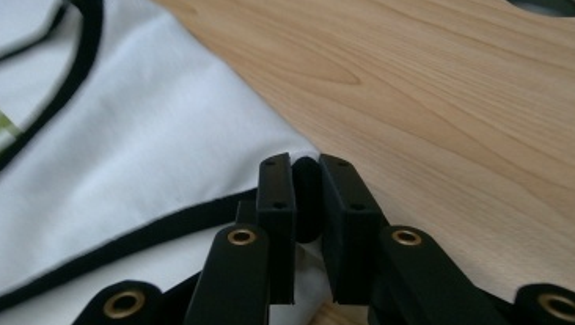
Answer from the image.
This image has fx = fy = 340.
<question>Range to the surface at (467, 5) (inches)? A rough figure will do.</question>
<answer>approx. 6 inches</answer>
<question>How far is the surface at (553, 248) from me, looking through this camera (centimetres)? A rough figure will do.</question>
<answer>approx. 10 centimetres</answer>
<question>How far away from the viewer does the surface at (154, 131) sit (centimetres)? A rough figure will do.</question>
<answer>approx. 11 centimetres</answer>
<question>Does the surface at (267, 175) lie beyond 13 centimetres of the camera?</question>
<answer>nope</answer>
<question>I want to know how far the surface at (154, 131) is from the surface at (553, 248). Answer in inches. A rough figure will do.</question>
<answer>approx. 5 inches</answer>
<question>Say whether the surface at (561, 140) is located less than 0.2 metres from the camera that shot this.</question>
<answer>yep</answer>
